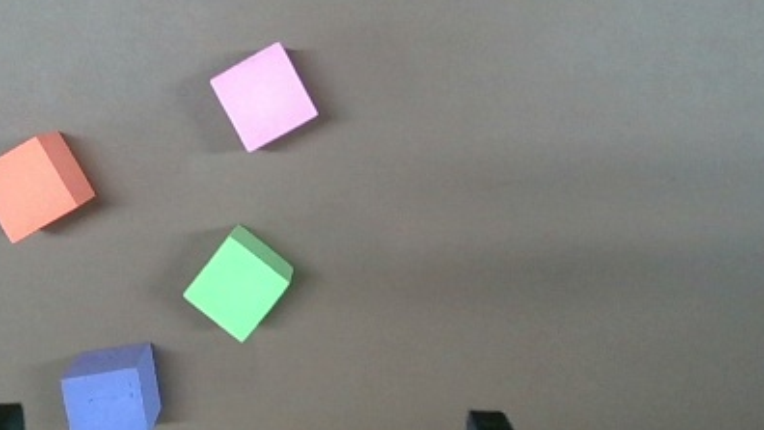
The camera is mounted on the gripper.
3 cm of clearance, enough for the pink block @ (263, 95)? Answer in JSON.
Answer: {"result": false}
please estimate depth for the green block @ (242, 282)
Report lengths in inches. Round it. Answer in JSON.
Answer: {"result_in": 23}
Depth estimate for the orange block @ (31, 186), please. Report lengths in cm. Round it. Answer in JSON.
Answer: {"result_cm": 57}
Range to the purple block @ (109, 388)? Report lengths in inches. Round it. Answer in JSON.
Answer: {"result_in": 23}
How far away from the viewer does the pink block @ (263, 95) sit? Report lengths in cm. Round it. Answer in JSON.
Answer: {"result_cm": 56}
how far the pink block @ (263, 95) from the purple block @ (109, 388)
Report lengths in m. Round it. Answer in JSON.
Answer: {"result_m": 0.26}
